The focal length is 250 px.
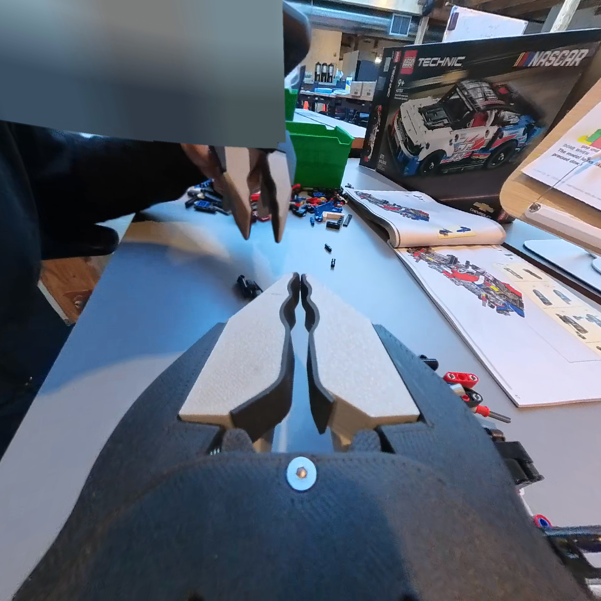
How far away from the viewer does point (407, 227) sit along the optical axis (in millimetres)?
384

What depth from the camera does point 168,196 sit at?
362mm

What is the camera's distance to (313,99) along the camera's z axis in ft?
13.90

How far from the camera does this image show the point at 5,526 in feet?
0.42

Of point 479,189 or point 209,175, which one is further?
point 479,189

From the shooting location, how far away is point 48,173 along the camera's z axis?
0.999 ft

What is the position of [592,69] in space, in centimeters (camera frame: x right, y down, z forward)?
(40.1, -31.7, 34.6)

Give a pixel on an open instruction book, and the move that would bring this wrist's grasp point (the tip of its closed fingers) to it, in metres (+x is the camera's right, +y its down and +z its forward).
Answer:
(455,260), offset (0.221, -0.043, 0.206)

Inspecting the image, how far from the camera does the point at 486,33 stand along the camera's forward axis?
233.2 centimetres

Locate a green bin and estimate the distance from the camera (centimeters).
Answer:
(318, 156), 52.6 centimeters

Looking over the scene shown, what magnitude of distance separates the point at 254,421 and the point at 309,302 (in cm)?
5.5

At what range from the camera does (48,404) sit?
0.574ft

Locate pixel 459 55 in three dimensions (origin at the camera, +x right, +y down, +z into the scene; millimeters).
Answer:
(303, -467, 481)

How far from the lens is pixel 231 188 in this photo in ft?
0.80

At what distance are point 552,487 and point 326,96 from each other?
4.68 m

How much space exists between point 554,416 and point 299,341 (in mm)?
208

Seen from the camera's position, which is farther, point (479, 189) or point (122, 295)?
point (479, 189)

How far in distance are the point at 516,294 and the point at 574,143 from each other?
229 millimetres
